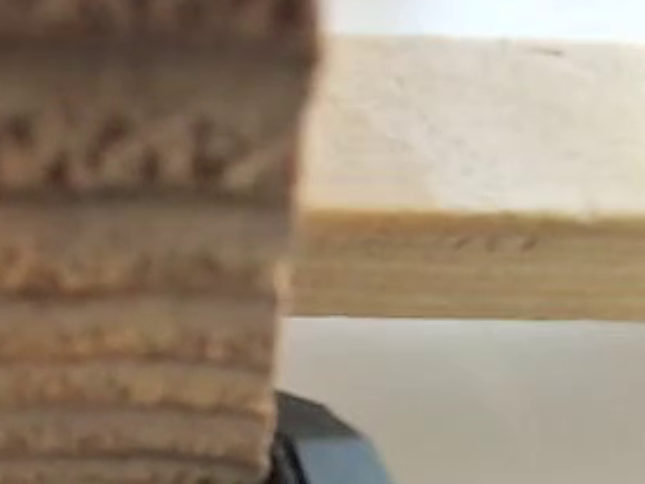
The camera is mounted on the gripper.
For my depth test, please say which of pixel (414, 300) and pixel (36, 464) is the farther object. Format: JSON -> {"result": "pixel (414, 300)"}
For pixel (328, 417) and pixel (594, 85), which is farther from the camera? Format: JSON -> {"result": "pixel (594, 85)"}
Let me know the depth of pixel (622, 127). (Unit: centimetres) Format: JSON -> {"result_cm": 10.9}
